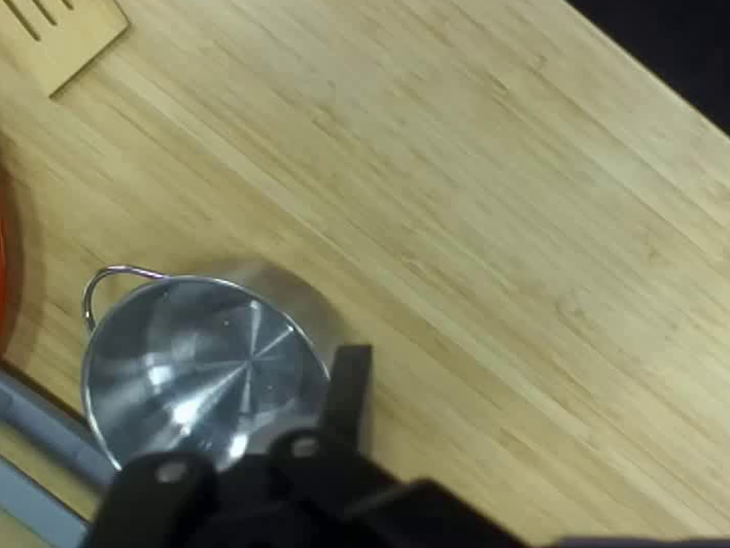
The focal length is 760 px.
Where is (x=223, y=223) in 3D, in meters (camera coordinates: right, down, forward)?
(-0.069, -0.025, 0.384)

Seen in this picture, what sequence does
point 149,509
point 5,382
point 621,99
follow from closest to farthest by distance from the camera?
point 149,509 < point 621,99 < point 5,382

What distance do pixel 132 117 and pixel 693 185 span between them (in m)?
0.27

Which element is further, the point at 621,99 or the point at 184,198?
the point at 184,198

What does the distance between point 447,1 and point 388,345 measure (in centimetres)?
16.6

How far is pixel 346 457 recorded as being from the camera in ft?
0.37

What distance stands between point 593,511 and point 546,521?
0.084ft

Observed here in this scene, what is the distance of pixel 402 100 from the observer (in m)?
0.35

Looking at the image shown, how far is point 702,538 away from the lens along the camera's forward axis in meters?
0.37

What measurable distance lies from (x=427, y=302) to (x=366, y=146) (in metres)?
0.08

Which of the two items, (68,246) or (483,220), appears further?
(68,246)

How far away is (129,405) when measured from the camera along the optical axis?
0.38 metres

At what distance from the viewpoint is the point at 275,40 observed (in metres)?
0.35

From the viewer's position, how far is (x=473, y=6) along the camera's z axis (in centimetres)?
32.7

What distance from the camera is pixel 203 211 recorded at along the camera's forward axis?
0.39 metres

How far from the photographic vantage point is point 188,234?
39.1 cm

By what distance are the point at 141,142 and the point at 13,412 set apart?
165mm

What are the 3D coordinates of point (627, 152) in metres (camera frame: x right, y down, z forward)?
(0.118, -0.054, 0.329)

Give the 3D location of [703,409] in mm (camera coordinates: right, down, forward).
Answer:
(165, 66, 353)

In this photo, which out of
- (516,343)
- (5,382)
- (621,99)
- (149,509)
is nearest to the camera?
(149,509)

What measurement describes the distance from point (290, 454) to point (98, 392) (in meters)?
0.28

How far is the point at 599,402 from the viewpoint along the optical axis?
36.5 centimetres
